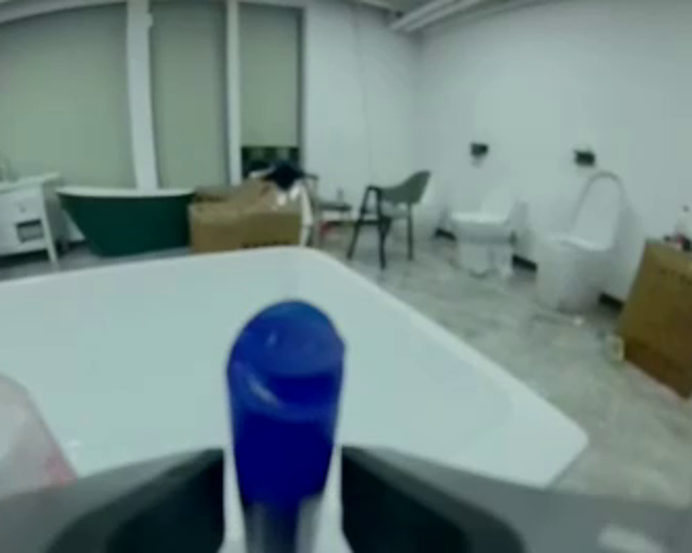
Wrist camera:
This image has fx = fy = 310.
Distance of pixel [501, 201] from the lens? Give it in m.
2.868 m.
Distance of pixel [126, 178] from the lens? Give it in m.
2.770 m.
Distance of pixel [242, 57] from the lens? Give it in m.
2.967 m.
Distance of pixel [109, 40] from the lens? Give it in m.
2.222 m.
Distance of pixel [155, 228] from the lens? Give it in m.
2.460 m.
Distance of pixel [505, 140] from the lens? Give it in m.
3.040 m.
